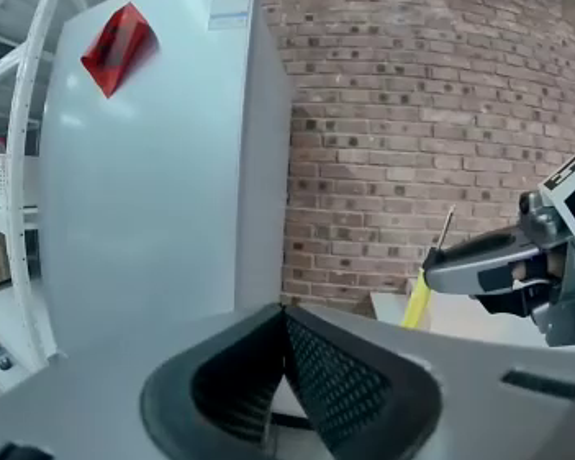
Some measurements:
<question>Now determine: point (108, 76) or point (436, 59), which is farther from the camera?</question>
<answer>point (436, 59)</answer>
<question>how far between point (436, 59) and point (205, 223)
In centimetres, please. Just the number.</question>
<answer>103.7</answer>
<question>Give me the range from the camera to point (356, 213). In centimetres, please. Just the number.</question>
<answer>90.9</answer>
